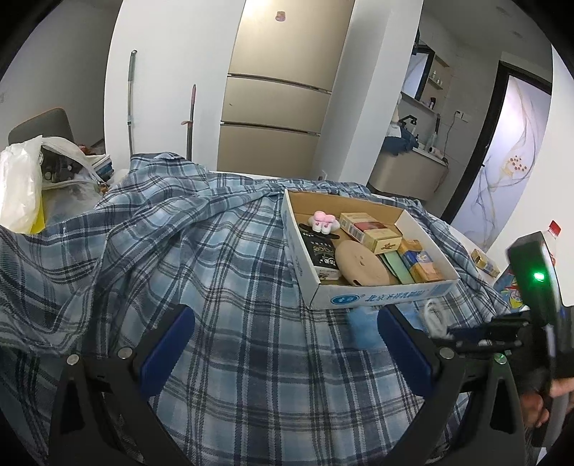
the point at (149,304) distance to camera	6.7 inches
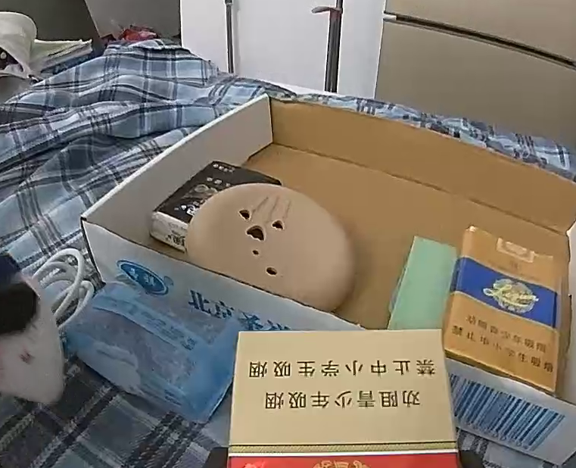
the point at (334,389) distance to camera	4.2 inches
